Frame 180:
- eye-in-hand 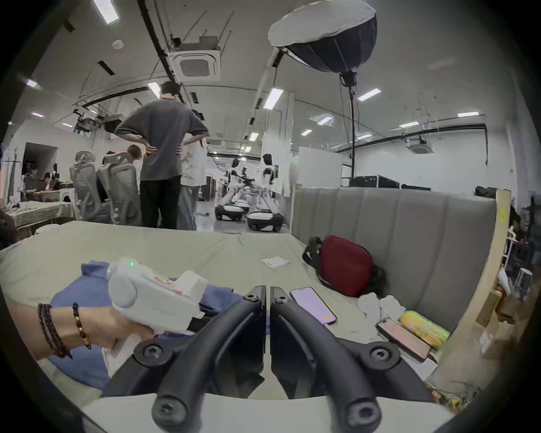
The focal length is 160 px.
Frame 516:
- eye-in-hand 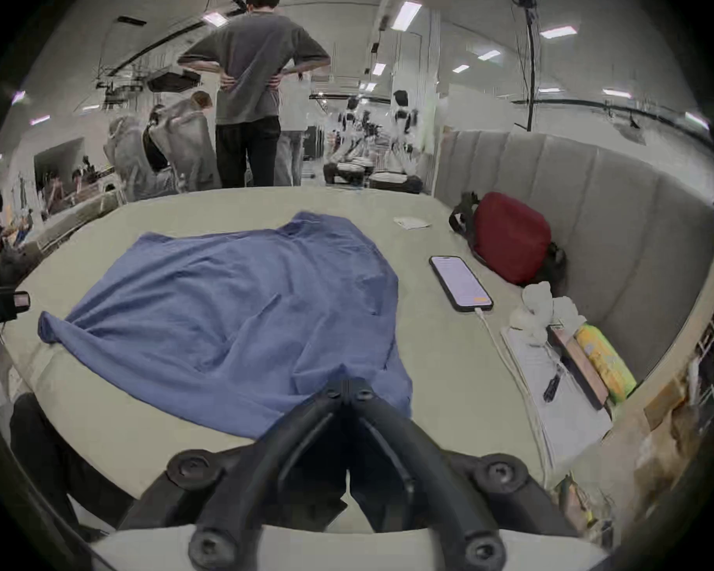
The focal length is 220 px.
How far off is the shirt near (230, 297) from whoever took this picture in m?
The shirt near (230, 297) is at a depth of 0.29 m.
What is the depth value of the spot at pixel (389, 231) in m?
The photo places the spot at pixel (389, 231) at a depth of 0.56 m.
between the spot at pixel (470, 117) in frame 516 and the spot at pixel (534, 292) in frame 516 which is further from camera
Of the spot at pixel (470, 117) in frame 516 and the spot at pixel (534, 292) in frame 516, the one farther from the camera is the spot at pixel (470, 117) in frame 516.
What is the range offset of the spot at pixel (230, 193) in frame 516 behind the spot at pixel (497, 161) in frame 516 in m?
The spot at pixel (230, 193) in frame 516 sits deeper in the scene than the spot at pixel (497, 161) in frame 516, by 0.32 m.
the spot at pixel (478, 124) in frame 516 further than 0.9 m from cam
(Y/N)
Y
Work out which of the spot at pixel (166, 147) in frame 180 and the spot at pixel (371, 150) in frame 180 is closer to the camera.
The spot at pixel (166, 147) in frame 180 and the spot at pixel (371, 150) in frame 180 differ in depth, and the closer of them is the spot at pixel (166, 147) in frame 180.
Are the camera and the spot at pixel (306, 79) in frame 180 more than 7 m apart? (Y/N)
N
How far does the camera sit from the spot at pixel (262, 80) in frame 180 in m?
Relative to the camera, the spot at pixel (262, 80) in frame 180 sits at a depth of 3.62 m.
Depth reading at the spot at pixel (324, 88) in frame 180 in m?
The spot at pixel (324, 88) in frame 180 lies at roughly 4.51 m from the camera.
